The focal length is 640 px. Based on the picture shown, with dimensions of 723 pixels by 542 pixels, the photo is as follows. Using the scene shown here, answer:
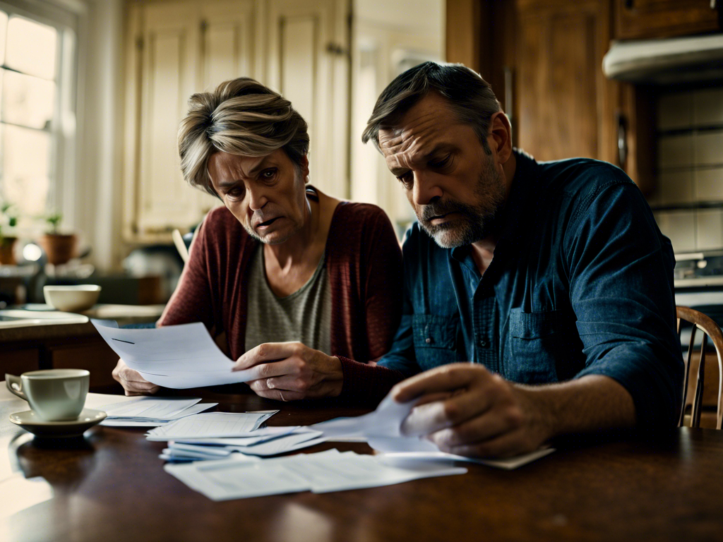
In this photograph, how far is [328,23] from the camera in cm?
326

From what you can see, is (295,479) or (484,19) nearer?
(295,479)

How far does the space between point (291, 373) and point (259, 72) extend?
8.81ft

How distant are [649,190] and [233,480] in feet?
9.05

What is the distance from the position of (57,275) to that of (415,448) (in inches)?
102

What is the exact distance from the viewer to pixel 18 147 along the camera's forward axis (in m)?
3.21

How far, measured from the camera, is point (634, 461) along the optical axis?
68 cm

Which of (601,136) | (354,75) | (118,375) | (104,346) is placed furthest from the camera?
(354,75)

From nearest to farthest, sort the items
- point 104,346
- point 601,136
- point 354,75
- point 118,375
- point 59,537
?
1. point 59,537
2. point 118,375
3. point 104,346
4. point 601,136
5. point 354,75

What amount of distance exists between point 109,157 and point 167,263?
2.91 feet

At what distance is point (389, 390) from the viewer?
3.65ft

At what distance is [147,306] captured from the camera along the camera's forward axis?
285 centimetres

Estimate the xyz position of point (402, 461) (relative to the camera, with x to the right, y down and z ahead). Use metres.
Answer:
(0.04, 0.20, 0.68)

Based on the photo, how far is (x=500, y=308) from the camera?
1189mm

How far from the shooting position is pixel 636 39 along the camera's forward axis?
2.64 meters

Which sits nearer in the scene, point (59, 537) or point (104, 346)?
point (59, 537)

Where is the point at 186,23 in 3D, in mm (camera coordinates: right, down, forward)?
(-950, -1340, 3470)

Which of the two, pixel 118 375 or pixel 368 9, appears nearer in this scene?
pixel 118 375

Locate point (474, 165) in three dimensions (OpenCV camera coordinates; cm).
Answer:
(21, -19, 118)

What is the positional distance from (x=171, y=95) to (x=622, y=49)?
7.47 ft

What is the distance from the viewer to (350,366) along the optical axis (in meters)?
1.09

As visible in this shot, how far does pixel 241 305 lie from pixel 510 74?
6.35 ft

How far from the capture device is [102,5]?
11.7 ft
